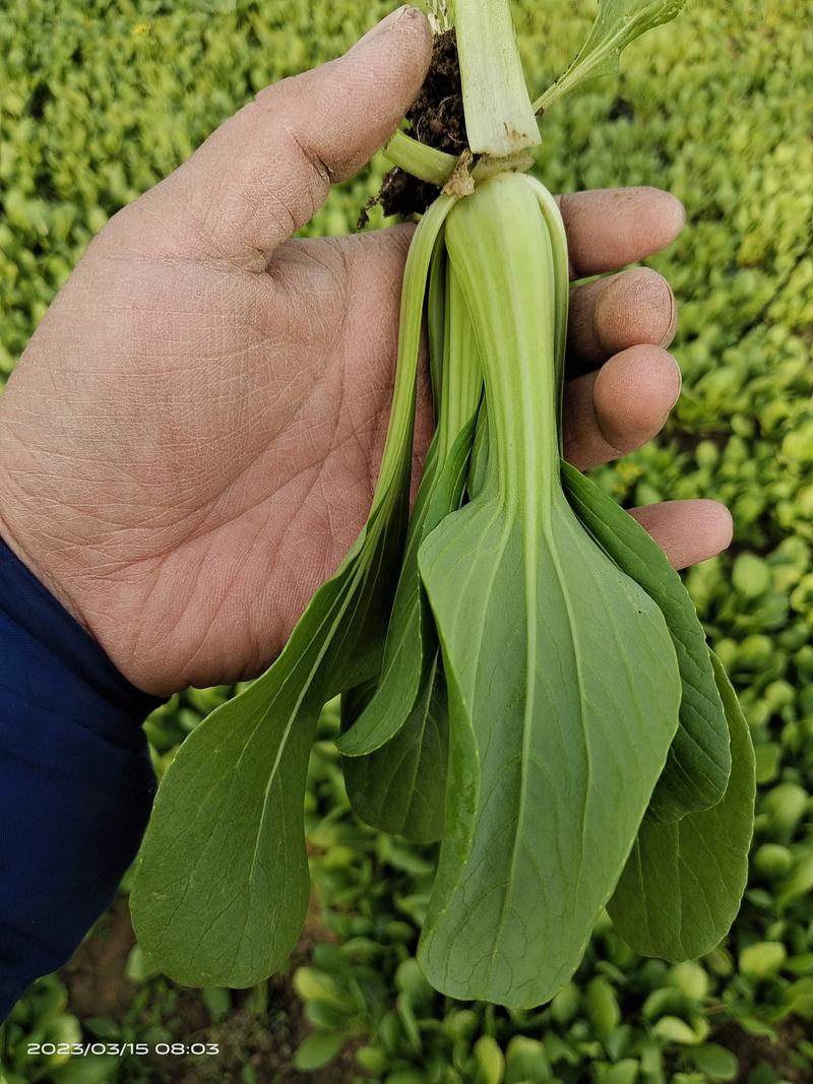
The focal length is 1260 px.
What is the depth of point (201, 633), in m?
0.367
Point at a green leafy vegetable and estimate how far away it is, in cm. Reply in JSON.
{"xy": [529, 657], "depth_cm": 27.3}
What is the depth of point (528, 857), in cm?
26.1
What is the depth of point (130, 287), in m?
0.341
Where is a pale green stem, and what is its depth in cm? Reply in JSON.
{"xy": [409, 349], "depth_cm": 34.1}
